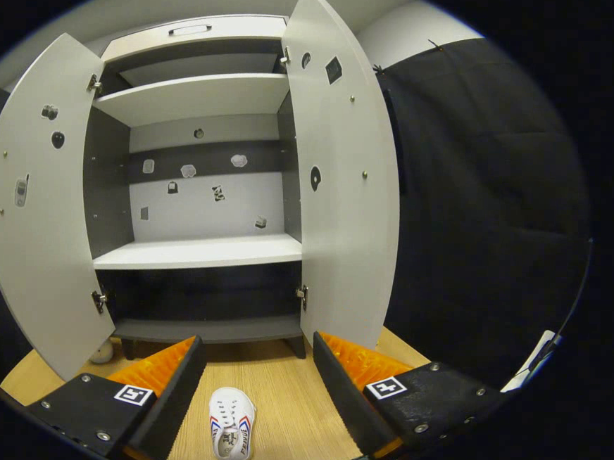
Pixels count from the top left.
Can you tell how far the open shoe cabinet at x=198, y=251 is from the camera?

47.6 centimeters

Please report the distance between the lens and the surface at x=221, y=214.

66.8 centimeters

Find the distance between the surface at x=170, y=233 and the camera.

61.5 centimeters

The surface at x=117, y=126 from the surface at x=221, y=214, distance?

47.6 centimeters

